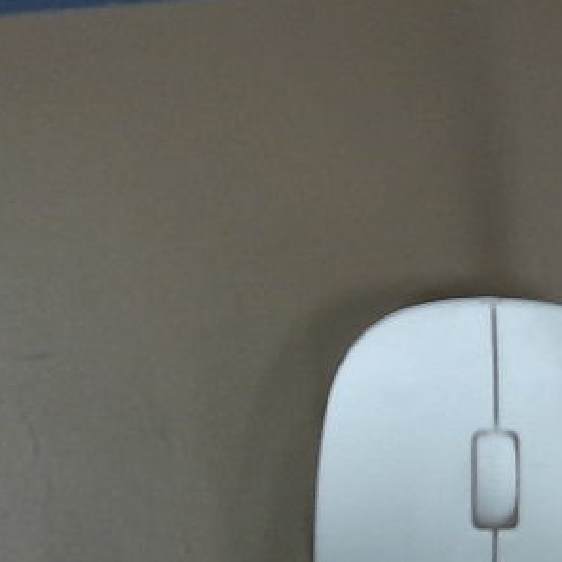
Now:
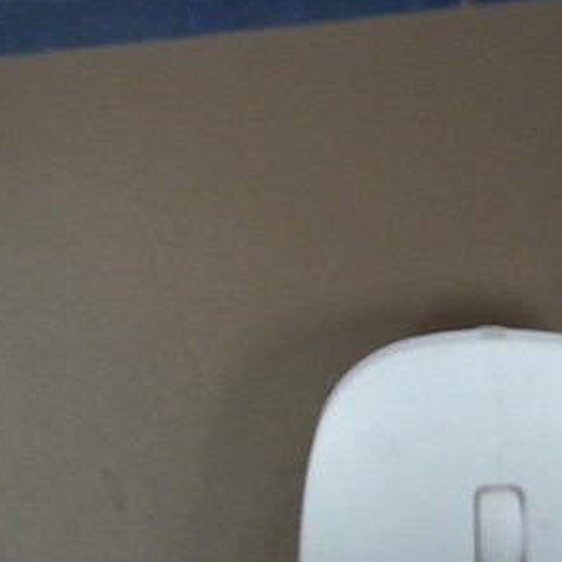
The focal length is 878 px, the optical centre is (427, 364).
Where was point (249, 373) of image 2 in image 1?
[290, 309]
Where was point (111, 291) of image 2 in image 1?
[162, 230]
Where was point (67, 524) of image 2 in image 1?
[113, 455]
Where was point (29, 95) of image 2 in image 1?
[92, 45]
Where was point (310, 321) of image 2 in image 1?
[348, 261]
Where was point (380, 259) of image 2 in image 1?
[415, 202]
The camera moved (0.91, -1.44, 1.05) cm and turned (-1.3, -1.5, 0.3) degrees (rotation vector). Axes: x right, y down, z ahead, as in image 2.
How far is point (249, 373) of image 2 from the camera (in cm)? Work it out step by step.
In image 1: (290, 309)
Lens distortion: small
Corrected for the turn = (290, 309) rotated by (1.3, 1.5, -0.3) degrees = (313, 290)
Shift in y = 290 - 373 = -83 px
Pixels from centre = 290 - 364 = -74 px
Depth = (focal length × move down - pixels from centre × move ahead) / shift = (878 × (-1.44) - (-74) × 1.05) / (-83) = (-1264.32 - (-77.7)) / (-83) = -1186.62 / (-83) = 14.3 cm
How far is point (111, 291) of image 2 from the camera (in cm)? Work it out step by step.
In image 1: (162, 230)
Lens distortion: small
Corrected for the turn = (162, 230) rotated by (1.3, 1.5, -0.3) degrees = (185, 212)
Shift in y = 212 - 291 = -79 px
Pixels from centre = 212 - 364 = -152 px
Depth = (focal length × move down - pixels from centre × move ahead) / shift = (878 × (-1.44) - (-152) × 1.05) / (-79) = (-1264.32 - (-159.6)) / (-79) = -1104.72 / (-79) = 14.0 cm
